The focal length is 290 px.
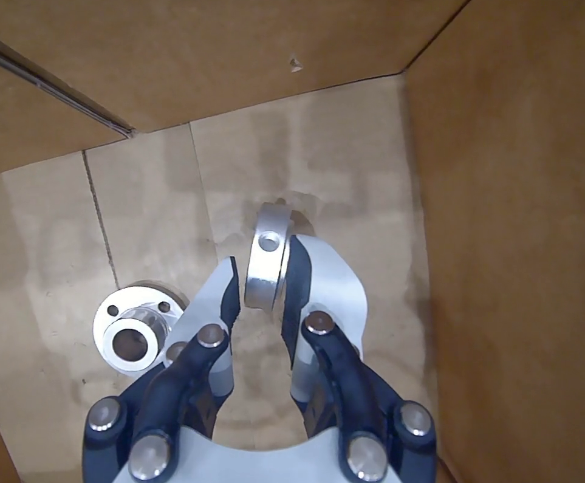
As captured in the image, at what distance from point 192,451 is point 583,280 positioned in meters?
0.110

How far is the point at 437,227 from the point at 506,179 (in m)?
0.054

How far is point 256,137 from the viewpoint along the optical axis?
15.9 cm

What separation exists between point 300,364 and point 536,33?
117 mm

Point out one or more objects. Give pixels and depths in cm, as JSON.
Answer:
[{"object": "box", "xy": [528, 226], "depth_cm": 10.0}, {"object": "flange", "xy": [133, 337], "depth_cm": 15.6}]

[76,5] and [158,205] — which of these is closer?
[76,5]

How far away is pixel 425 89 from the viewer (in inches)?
5.64

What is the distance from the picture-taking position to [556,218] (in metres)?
0.088

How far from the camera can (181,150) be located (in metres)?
0.158

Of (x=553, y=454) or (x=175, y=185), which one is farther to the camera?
(x=175, y=185)

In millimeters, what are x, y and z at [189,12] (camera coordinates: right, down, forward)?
(-27, -60, 73)

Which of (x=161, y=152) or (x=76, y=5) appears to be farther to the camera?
(x=161, y=152)

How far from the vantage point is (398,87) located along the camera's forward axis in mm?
158

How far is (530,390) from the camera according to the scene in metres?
0.108

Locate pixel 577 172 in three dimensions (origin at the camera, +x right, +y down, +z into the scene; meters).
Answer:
(0.076, -0.018, 0.078)

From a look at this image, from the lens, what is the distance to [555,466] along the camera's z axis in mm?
98

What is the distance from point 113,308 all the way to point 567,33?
0.721 ft

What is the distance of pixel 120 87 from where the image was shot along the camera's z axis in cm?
10.0
